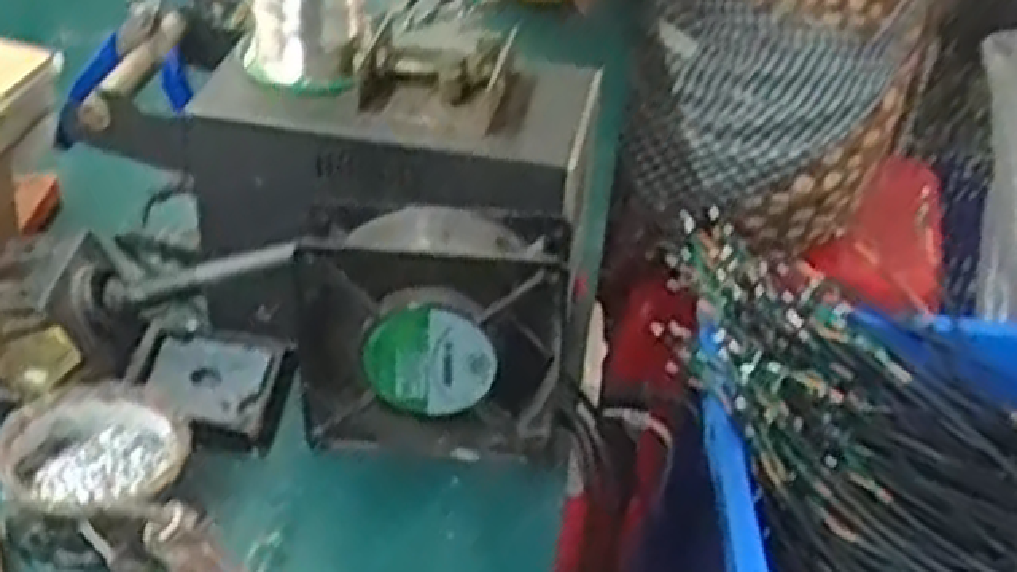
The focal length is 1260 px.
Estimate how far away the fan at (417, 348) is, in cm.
58.6
